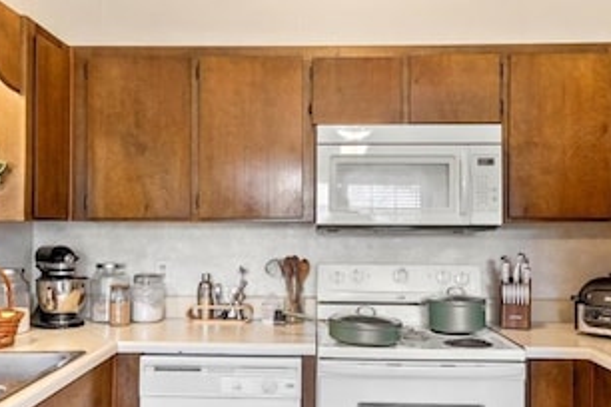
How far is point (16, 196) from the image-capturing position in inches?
93.2

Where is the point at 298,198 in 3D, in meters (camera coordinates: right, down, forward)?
(-0.03, -0.02, 2.73)

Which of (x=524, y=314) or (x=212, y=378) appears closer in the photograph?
(x=212, y=378)

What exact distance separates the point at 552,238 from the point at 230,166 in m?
1.61

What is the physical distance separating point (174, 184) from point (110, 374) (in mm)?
876

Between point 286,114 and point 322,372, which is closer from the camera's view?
point 322,372

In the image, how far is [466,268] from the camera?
2.89 meters

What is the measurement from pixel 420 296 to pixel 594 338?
750mm

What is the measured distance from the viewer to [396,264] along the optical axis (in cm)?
294

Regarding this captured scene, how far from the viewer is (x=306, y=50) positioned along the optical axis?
109 inches

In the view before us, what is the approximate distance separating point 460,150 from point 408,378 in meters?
0.99

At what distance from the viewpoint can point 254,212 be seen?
2730 mm

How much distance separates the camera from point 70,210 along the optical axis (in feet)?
8.96

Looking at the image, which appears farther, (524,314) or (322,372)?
(524,314)

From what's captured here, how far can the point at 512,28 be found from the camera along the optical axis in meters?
3.03

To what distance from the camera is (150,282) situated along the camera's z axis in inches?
110

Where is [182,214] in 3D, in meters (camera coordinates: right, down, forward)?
(-0.56, 0.05, 2.74)

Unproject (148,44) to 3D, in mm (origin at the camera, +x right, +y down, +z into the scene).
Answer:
(-760, -765, 2921)

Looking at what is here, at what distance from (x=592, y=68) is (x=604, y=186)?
53 centimetres

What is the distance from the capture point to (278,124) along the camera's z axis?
2.74 metres

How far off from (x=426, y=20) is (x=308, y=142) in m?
0.91
